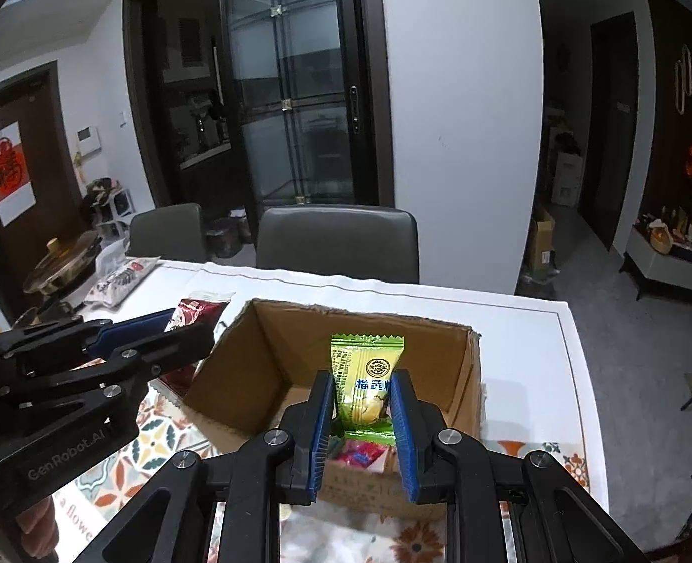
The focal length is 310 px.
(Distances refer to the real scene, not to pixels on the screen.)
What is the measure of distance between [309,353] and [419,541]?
0.791 ft

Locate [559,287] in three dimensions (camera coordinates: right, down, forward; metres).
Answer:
(1.328, 0.022, 1.597)

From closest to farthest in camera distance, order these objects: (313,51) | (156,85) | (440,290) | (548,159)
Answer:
(440,290)
(313,51)
(156,85)
(548,159)

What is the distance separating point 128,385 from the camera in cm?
8.4

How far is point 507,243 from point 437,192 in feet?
1.257

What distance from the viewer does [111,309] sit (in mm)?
617

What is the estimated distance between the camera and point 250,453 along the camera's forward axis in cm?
7.0

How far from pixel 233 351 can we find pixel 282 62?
54.79 inches

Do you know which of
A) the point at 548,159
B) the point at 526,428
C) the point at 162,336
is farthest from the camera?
the point at 548,159

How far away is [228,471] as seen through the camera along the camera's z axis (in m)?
0.067

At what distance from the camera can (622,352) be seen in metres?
1.098

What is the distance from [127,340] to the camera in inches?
5.00

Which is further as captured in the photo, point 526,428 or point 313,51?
point 313,51

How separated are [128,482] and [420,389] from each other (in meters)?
0.413

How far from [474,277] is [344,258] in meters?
0.944

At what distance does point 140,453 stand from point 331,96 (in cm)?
139.1

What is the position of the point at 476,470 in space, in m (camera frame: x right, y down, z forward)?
(0.032, 0.046, 0.061)

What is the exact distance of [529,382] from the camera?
35.5 cm

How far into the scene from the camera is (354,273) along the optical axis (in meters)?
0.637

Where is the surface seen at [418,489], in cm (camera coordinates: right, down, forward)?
(1.7, 5.1, 6.2)

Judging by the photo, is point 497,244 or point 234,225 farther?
point 234,225

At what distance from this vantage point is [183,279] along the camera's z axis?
689mm

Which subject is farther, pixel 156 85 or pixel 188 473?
pixel 156 85
